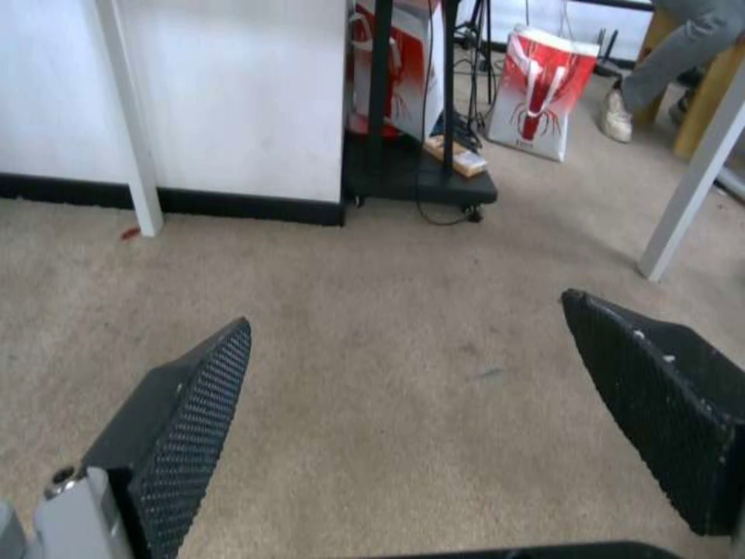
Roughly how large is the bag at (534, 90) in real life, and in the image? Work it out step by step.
True size ~ 26.0 cm
Edges: (500, 81), (576, 102)
Apparent size = sqrt((576 - 500)**2 + (102 - 81)**2) = 79 px
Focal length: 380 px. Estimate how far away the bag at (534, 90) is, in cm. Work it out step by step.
Depth = focal length * true size / apparent size = 380 * 26.0 / 79 = 125.1 cm
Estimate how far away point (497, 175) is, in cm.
124.6
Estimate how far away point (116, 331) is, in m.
0.65
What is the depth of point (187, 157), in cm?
84.2
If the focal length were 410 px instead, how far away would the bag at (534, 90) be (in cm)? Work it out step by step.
Depth = focal length * true size / apparent size = 410 * 26.0 / 79 = 134.9 cm
